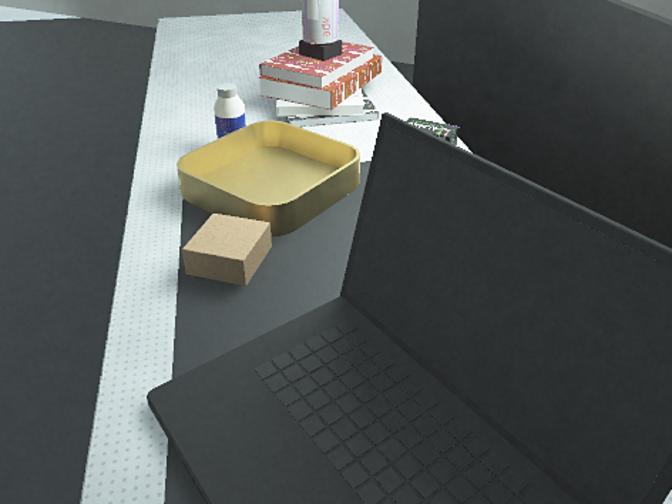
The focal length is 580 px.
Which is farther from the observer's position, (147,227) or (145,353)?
(147,227)

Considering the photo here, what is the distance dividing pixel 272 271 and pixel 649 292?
41.3 cm

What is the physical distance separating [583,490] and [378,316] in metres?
0.231

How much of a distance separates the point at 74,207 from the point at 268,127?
1594 mm

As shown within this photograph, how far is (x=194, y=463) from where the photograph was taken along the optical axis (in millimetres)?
471

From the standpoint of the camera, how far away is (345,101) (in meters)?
1.021

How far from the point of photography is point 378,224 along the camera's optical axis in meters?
0.568

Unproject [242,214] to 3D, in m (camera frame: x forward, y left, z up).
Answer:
(0.742, 0.119, 0.049)

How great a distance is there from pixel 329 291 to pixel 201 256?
149mm

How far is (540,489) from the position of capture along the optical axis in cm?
45.5

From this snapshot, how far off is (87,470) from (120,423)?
0.153ft

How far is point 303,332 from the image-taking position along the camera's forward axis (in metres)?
0.588

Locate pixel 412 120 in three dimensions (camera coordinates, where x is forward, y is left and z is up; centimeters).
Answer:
(95.4, -12.6, 21.8)

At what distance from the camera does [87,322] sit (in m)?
1.725

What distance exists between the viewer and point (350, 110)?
3.328ft

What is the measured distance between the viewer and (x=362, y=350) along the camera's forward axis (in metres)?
0.567

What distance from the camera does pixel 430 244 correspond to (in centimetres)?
51.8

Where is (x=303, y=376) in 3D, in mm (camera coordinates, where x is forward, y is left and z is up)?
(542, 29, -114)

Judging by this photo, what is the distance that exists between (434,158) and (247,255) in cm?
25.3
